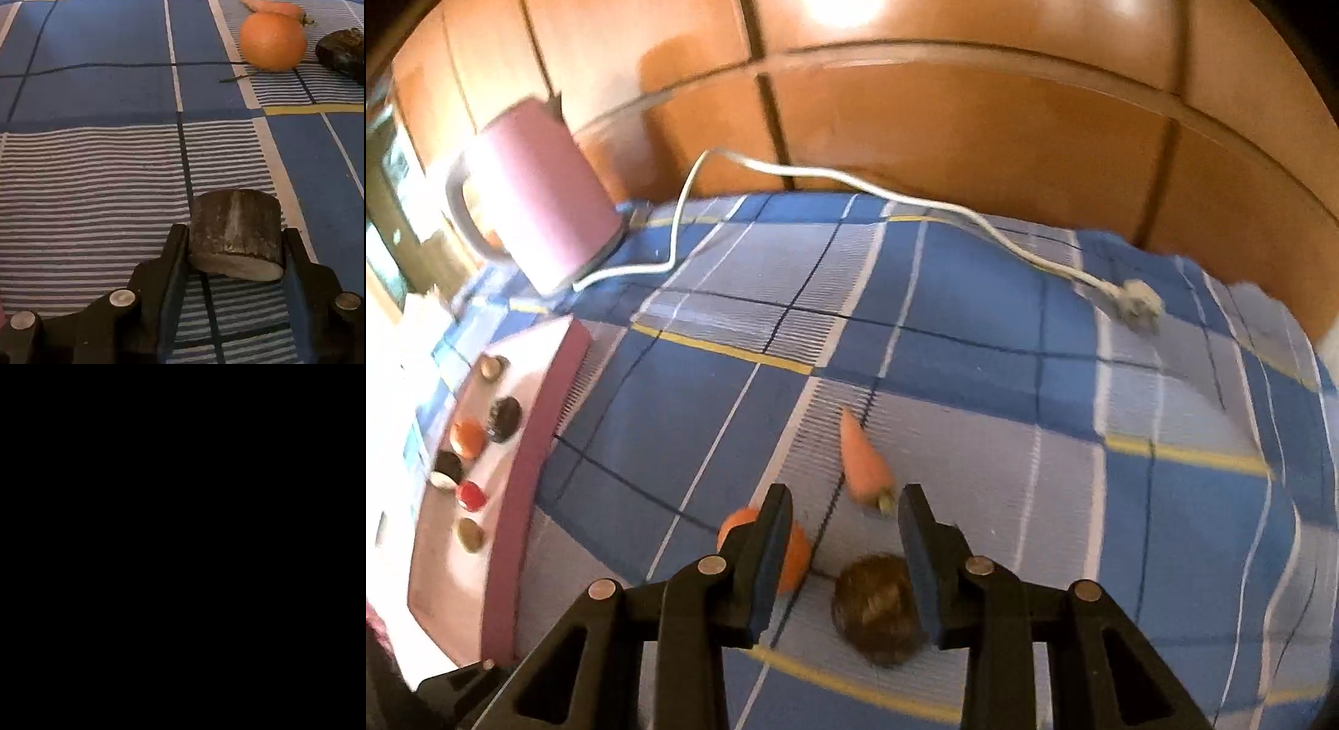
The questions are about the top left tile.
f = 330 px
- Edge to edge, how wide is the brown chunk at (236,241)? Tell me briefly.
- The breadth of the brown chunk at (236,241) is about 29 mm.
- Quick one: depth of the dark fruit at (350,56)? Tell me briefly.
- Along the camera's viewing axis, the dark fruit at (350,56) is 193 mm out.
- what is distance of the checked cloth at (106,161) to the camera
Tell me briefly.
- From the lens, the checked cloth at (106,161) is about 142 mm away.
